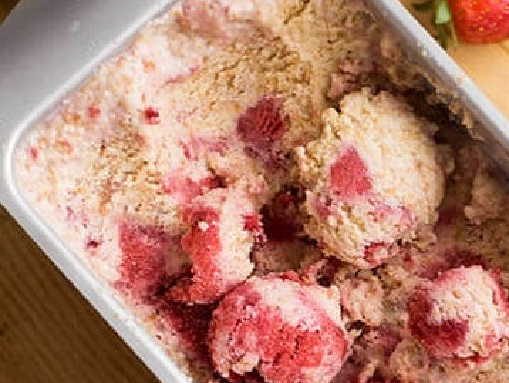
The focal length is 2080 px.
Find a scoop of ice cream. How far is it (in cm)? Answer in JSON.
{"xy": [370, 178], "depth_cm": 58.7}
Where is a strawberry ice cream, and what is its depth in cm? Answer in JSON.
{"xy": [391, 299], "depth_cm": 60.8}
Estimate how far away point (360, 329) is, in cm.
61.0
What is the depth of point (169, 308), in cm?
59.9
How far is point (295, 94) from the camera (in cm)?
60.2
